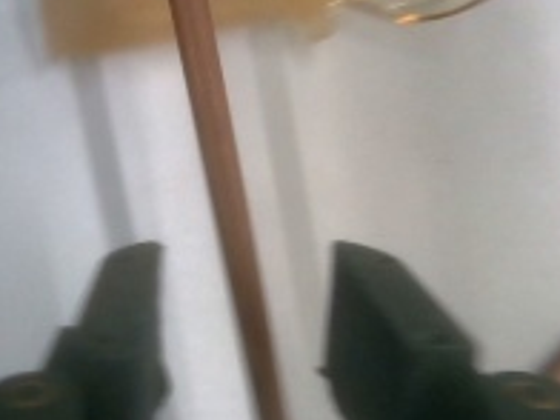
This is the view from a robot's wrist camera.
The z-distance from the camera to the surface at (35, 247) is 15.8 centimetres.
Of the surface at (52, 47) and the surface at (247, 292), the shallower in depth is the surface at (247, 292).
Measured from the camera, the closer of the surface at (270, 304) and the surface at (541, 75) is the surface at (270, 304).
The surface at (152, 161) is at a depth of 16.8 centimetres.
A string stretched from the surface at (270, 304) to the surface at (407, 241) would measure 4.5 centimetres.
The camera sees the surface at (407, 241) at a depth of 18.7 centimetres.
